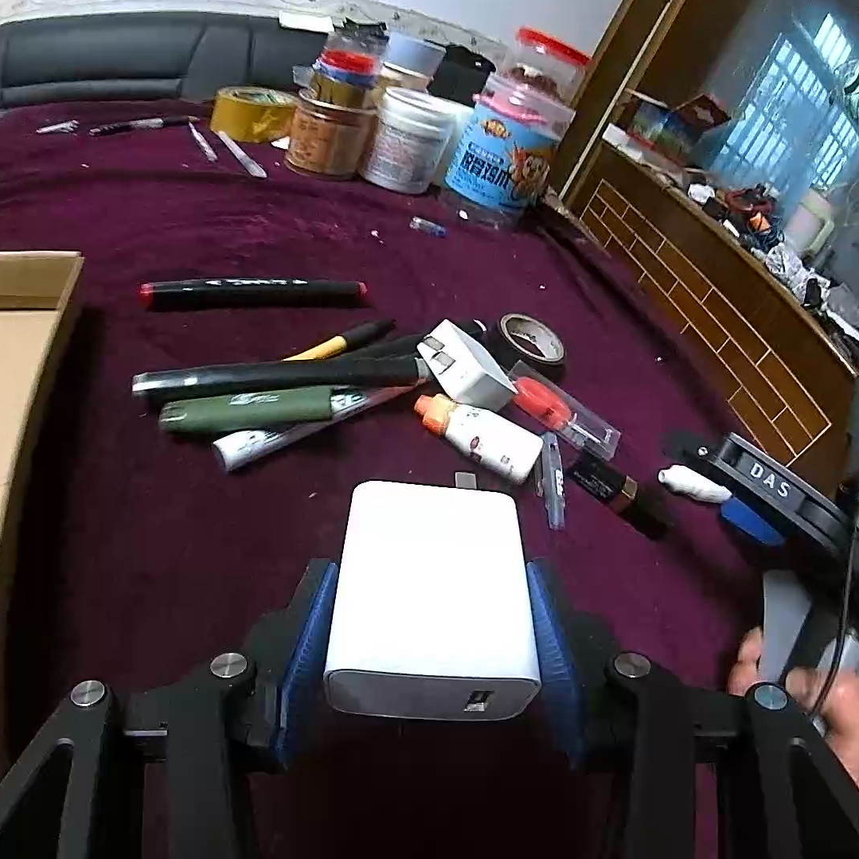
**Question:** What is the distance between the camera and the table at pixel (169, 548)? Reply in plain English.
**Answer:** About 17.5 cm from the camera.

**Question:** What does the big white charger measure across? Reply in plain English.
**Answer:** Approximately 4.2 cm.

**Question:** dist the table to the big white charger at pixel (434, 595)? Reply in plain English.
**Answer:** Around 13.0 cm.

